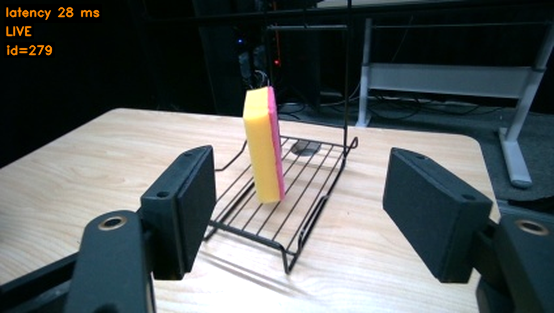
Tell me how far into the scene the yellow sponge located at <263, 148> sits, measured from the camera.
Estimated at 0.276 metres.
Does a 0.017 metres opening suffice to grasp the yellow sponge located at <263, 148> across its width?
no
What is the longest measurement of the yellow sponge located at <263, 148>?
I'd guess 0.125 metres.
